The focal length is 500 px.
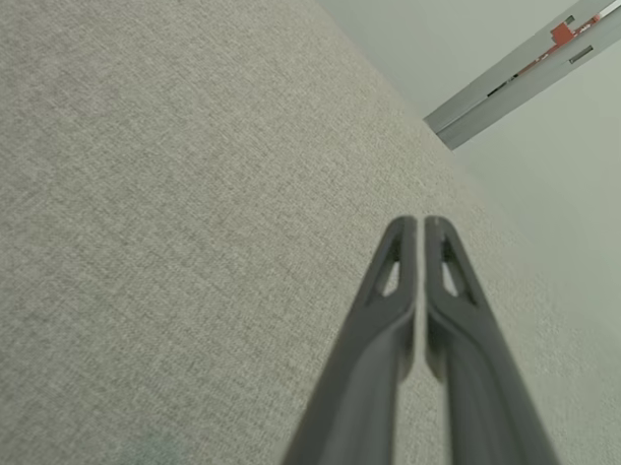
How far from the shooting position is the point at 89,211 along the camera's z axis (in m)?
0.183

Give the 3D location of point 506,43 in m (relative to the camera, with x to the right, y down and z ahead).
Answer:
(0.273, -0.267, 0.645)

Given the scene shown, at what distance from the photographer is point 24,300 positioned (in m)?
0.160

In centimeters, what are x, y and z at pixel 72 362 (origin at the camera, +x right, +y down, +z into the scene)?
(-6.8, 3.8, 16.0)

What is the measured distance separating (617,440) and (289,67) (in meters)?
0.364

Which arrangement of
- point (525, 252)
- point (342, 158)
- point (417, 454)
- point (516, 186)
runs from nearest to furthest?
1. point (417, 454)
2. point (342, 158)
3. point (525, 252)
4. point (516, 186)

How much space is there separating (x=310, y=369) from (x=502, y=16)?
1.980ft

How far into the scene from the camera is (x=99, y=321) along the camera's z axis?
0.169m

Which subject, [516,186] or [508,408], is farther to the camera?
[516,186]

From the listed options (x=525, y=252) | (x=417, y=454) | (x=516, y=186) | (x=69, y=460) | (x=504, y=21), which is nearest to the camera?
(x=69, y=460)

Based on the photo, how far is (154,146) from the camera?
211 mm

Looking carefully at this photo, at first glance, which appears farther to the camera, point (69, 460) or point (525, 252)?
point (525, 252)

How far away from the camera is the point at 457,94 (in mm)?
714

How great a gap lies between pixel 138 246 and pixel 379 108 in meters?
0.228

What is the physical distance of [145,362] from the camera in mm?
172

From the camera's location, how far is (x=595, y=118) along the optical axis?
2.190 ft

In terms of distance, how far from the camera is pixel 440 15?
652 millimetres

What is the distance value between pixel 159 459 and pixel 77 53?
0.509ft

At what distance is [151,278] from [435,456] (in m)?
0.147

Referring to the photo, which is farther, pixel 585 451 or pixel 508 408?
pixel 585 451

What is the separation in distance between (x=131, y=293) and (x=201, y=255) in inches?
1.22

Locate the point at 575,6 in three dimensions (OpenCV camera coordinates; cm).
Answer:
(34.8, -30.1, 58.8)

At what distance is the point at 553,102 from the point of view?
2.208 feet
